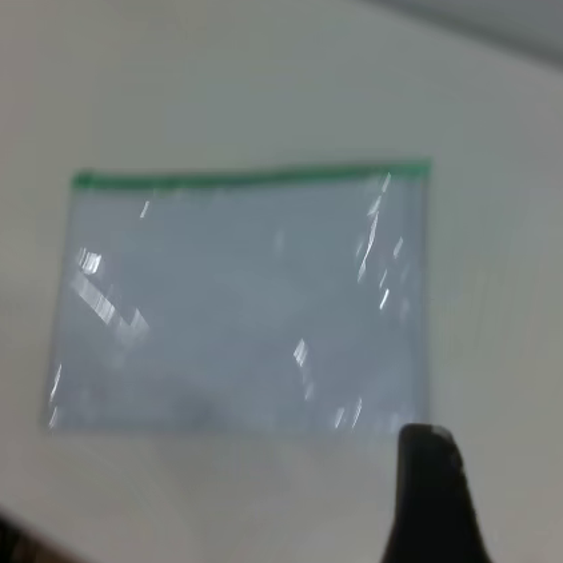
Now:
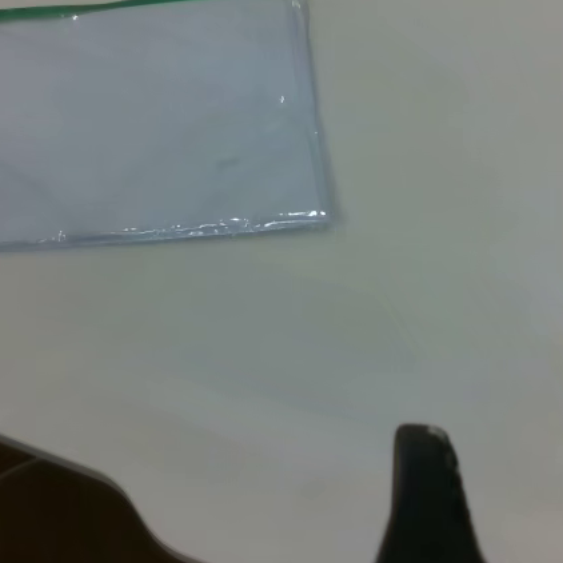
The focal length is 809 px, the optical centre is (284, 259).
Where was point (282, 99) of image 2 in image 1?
[391, 296]
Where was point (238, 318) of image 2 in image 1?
[329, 534]
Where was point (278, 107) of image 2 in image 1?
[386, 305]
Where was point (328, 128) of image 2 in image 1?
[431, 334]
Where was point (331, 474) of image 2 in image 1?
out of view
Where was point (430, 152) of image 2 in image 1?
[527, 371]
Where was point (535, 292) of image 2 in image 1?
out of view
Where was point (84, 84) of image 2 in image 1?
[216, 269]
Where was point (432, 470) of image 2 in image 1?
on the gripper
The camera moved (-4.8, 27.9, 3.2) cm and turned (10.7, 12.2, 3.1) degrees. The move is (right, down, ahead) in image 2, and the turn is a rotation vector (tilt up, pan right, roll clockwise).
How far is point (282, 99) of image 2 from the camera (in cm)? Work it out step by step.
Match in image 1: (391, 296)
Lens distortion: small
With the camera's turn undone = (391, 296) rotated by (-10.7, -12.2, -3.1) degrees = (224, 449)
Shift in y = 449 - 99 = 350 px
Pixels from centre = 449 - 259 = 190 px
Depth = (focal length * move down - pixels from centre * move ahead) / shift = (809 * 27.9 - 190 * 3.2) / 350 = (22571.1 - 608) / 350 = 21963.1 / 350 = 62.8 cm
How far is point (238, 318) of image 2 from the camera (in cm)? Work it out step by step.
Match in image 1: (329, 534)
Lens distortion: small
With the camera's turn undone = (329, 534) rotated by (-10.7, -12.2, -3.1) degrees = (172, 722)
Shift in y = 722 - 318 = 404 px
Pixels from centre = 722 - 259 = 463 px
Depth = (focal length * move down - pixels from centre * move ahead) / shift = (809 * 27.9 - 463 * 3.2) / 404 = (22571.1 - 1481.6) / 404 = 21089.5 / 404 = 52.2 cm
